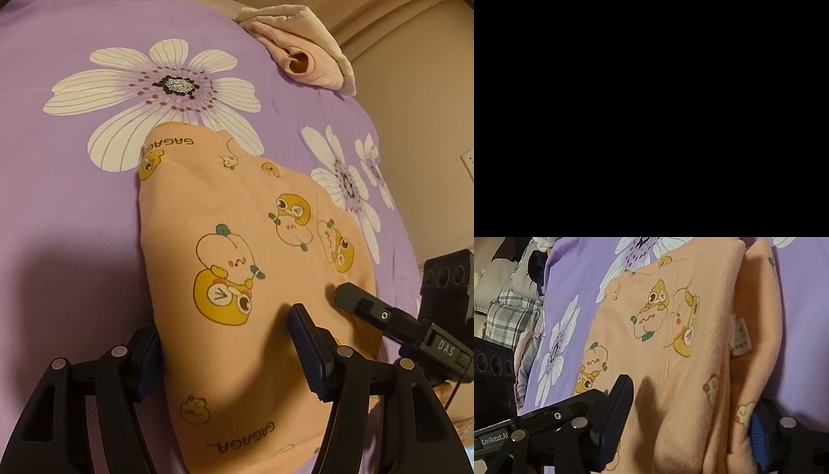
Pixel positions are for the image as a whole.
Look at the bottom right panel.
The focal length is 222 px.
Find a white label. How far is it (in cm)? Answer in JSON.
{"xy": [740, 338], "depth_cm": 11.0}
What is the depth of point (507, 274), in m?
1.023
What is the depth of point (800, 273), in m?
0.109
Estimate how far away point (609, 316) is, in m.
0.205
